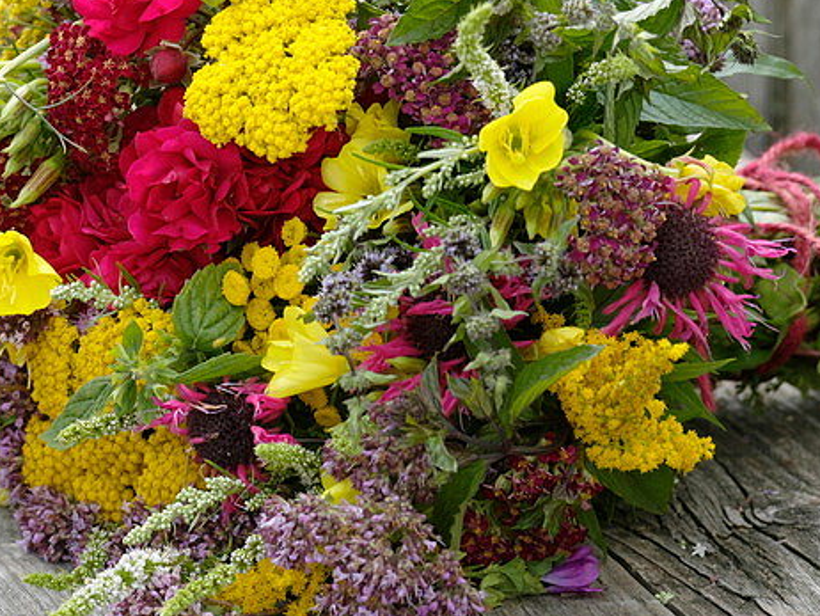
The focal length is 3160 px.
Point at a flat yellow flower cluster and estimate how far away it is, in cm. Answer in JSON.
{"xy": [110, 455], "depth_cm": 85.9}
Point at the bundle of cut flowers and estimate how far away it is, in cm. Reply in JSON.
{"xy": [329, 217], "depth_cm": 82.2}
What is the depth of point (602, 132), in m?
0.84
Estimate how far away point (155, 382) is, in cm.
83.4
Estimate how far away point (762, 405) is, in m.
0.96
